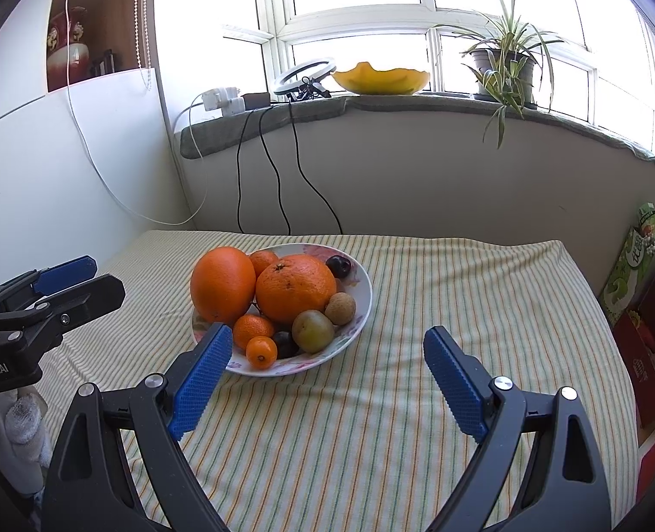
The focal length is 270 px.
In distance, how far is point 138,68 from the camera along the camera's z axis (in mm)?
372

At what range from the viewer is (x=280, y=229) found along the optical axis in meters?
0.58

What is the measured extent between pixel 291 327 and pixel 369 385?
0.268 ft

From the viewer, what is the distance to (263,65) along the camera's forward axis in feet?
3.13

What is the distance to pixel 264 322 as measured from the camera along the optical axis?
0.22 metres

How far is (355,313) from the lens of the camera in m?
0.23

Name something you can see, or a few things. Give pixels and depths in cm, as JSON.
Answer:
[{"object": "flowered white plate", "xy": [359, 309], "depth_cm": 22.7}, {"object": "kumquat", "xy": [262, 352], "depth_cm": 18.2}, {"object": "kiwi", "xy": [312, 331], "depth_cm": 19.5}, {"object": "striped table", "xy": [410, 413], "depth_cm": 16.7}, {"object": "dark plum", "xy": [338, 266], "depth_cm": 26.1}]

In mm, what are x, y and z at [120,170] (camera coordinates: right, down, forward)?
(-461, -206, 427)

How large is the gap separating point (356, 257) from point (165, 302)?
0.26 meters

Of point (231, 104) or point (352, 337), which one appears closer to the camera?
point (352, 337)

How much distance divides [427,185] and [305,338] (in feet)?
1.28

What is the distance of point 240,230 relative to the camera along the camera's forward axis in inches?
24.19

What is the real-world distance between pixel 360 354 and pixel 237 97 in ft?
1.92

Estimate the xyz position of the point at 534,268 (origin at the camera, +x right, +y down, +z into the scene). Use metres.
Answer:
(0.262, 0.006, 0.260)

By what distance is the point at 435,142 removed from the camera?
405 millimetres

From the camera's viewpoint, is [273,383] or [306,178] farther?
[306,178]

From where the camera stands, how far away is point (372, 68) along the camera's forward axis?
13.69 inches

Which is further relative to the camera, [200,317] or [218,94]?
[218,94]
